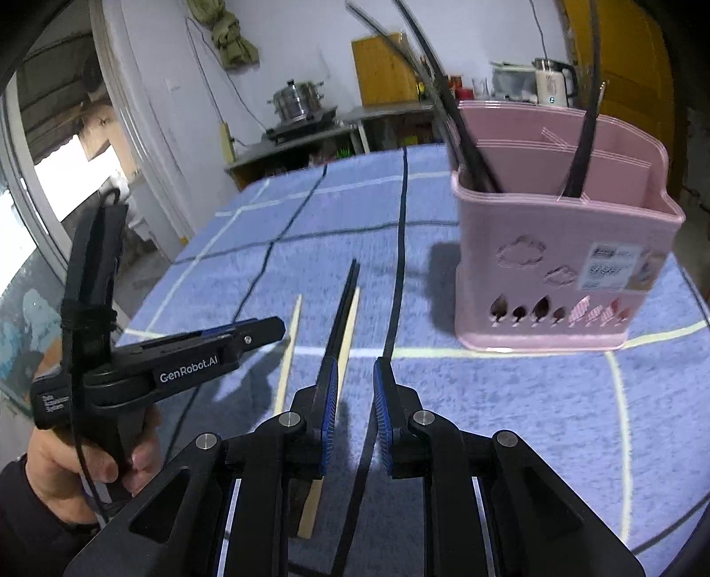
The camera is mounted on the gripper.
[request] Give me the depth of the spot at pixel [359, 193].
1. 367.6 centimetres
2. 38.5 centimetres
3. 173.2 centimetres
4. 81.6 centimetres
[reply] 2.
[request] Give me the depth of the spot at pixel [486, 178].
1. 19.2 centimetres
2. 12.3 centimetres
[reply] 2.
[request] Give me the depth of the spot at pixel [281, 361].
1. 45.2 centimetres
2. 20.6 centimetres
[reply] 2.
